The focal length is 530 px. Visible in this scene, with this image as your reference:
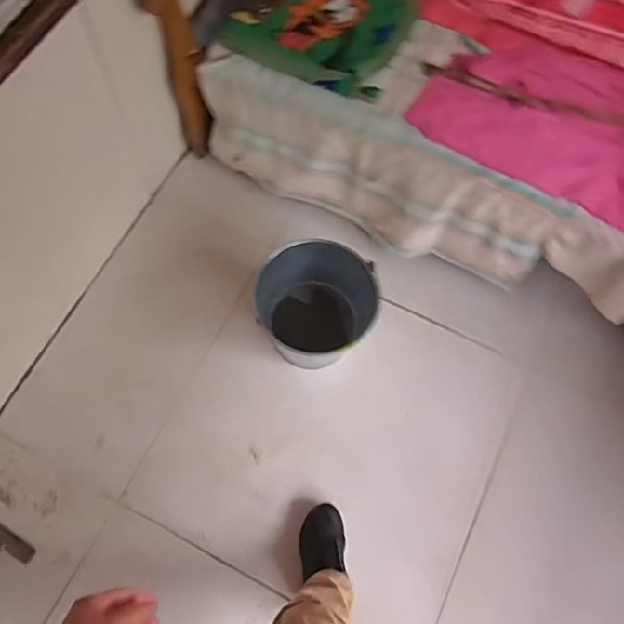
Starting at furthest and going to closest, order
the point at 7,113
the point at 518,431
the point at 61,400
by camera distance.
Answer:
the point at 518,431 > the point at 61,400 > the point at 7,113

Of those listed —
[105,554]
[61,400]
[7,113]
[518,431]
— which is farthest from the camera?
[518,431]

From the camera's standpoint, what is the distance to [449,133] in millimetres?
1255

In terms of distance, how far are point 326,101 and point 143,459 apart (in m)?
0.975

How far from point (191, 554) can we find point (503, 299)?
1028 millimetres

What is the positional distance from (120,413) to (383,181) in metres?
0.887

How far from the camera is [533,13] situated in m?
1.288

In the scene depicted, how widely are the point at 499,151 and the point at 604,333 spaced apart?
54.8cm

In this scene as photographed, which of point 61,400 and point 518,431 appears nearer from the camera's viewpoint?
point 61,400

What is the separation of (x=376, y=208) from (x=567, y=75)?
1.770 ft

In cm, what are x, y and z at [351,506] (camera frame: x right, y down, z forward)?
(9.5, 48.0, 128.1)

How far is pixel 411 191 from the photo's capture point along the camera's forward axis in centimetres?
129.4

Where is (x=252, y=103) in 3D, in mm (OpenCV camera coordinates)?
(-151, -521, 1344)

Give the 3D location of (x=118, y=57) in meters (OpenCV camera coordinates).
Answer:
(-0.431, -0.564, 1.180)

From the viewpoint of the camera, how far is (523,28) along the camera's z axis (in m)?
1.312

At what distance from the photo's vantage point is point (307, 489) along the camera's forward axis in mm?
1286

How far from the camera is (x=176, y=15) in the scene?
1.280 meters

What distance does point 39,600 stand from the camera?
43.56 inches

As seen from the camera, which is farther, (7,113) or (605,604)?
(605,604)

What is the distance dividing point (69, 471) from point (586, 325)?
1356mm

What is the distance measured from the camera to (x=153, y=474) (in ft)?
4.188

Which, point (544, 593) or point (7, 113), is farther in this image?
point (544, 593)

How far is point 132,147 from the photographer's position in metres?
1.334
